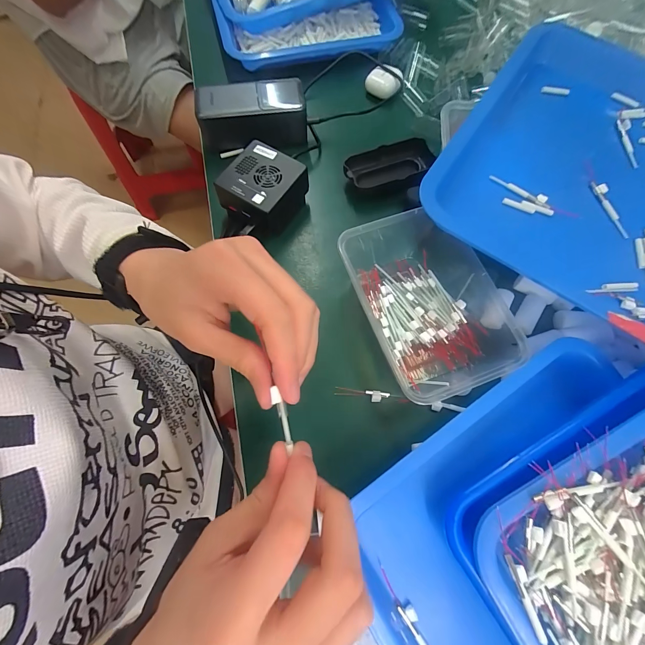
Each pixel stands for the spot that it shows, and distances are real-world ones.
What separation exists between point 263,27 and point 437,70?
0.260 m

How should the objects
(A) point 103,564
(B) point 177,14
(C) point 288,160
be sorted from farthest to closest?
(B) point 177,14, (C) point 288,160, (A) point 103,564

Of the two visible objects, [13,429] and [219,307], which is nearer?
[219,307]

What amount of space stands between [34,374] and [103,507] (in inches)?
4.52

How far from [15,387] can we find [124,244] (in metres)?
0.108

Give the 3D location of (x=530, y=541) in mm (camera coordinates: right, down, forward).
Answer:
(141, 149, 208)

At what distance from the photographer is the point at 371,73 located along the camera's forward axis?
42.0cm

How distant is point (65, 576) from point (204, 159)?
16.38 inches

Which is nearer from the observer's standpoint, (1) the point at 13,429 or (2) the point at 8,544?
(2) the point at 8,544

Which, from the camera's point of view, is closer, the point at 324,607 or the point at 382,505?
the point at 324,607

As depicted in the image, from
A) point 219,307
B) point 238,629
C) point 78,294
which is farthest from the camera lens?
point 78,294

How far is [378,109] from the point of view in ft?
1.351

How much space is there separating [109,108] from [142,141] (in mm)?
576

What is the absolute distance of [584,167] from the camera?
12.55 inches

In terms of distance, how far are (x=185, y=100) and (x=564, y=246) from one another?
86.3 cm

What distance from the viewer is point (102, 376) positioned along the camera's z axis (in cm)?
28.8

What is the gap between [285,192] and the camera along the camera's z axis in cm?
31.7

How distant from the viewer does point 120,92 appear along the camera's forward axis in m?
0.733

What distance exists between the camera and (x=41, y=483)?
185 millimetres

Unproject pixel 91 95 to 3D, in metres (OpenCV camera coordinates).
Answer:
(-0.558, -0.549, 0.738)

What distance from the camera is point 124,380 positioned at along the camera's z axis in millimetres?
298

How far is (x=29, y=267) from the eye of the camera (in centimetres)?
26.2

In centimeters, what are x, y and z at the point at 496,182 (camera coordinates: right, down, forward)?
(17.3, -14.0, 30.5)
